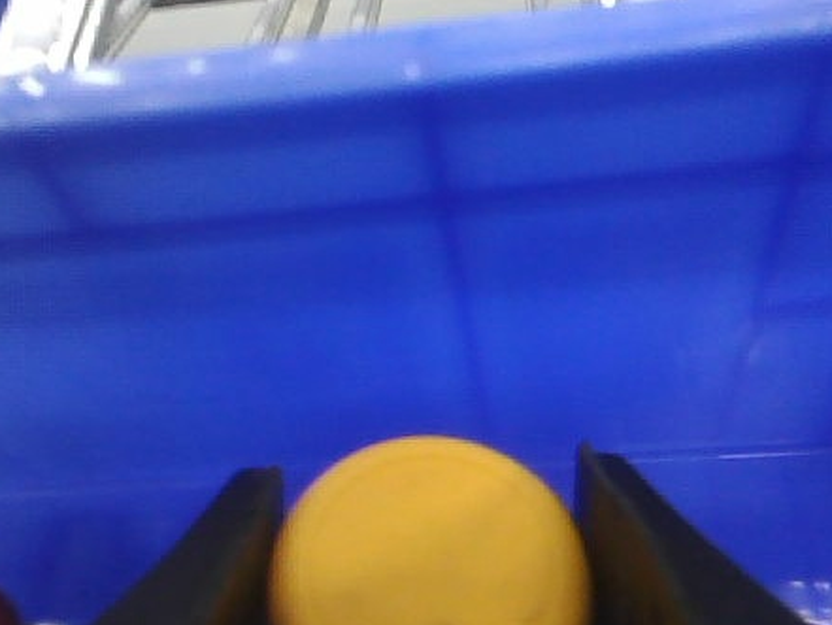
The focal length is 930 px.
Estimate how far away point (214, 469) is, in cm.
28.2
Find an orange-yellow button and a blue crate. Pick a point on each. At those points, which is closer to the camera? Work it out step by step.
Orange-yellow button: at (431, 573), depth ≈ 9.8 cm
Blue crate: at (704, 233), depth ≈ 19.1 cm
Comparison: 9.8 < 19.1
Answer: orange-yellow button
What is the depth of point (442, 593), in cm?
9.7
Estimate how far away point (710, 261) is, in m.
0.199
